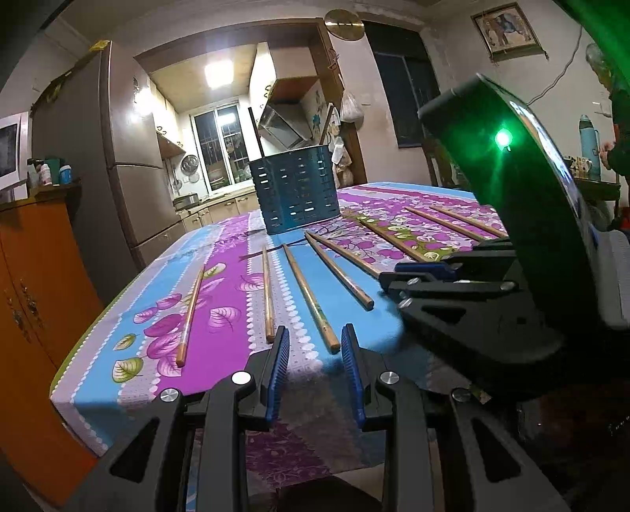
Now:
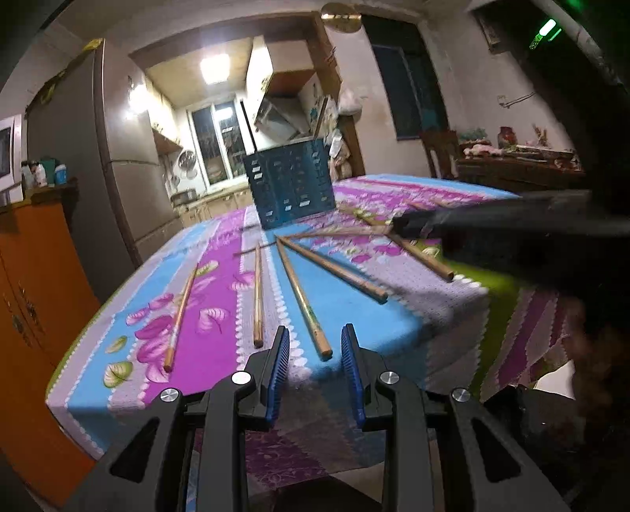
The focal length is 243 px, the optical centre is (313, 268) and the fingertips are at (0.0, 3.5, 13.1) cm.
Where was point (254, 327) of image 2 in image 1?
[266, 323]
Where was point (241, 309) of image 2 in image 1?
[251, 308]
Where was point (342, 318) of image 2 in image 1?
[349, 316]
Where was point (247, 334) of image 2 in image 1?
[258, 330]
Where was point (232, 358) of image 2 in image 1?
[245, 353]
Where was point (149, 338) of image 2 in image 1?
[159, 335]
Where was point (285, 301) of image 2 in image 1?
[294, 301]
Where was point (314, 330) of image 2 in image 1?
[323, 326]
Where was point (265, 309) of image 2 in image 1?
[275, 308]
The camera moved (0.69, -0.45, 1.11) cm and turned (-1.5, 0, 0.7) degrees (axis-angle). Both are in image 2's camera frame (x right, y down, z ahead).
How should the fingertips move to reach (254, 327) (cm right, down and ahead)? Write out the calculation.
Match in image 1: (266, 323)
Lens distortion: too large to triangulate
Depth by eye ≈ 16.9 cm
Right of the camera ≈ -4.3 cm
Down from the camera ≈ 4.3 cm
Offset = (right, down, depth) - fingertips = (-4.3, 4.3, 16.9) - (0.0, 3.5, 13.1) = (-4.3, 0.8, 3.8) cm
Would closing now pinch that exact spot? no
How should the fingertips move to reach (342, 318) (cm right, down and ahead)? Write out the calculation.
Match in image 1: (349, 316)
Lens distortion: small
With the camera's turn undone = (349, 316) rotated by (1.5, 0, -0.7) degrees = (349, 309)
Shift in y = 309 - 318 = -9 px, too small to triangulate
Depth by eye ≈ 16.1 cm
Right of the camera = (x - centre x) · depth / focal length = (342 - 313) · 16.1 / 243 = 1.9 cm
Down from the camera = (y - centre y) · depth / focal length = (318 - 268) · 16.1 / 243 = 3.3 cm
Offset = (right, down, depth) - fingertips = (1.9, 3.3, 16.1) - (0.0, 3.5, 13.1) = (1.9, -0.2, 3.0) cm
Would closing now pinch that exact spot? no
